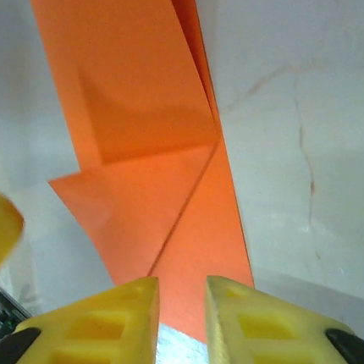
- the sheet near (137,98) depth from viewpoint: 5.5 inches
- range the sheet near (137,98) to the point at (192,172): 1.6 inches
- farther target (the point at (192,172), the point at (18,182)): the point at (18,182)
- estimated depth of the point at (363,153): 3.4 inches
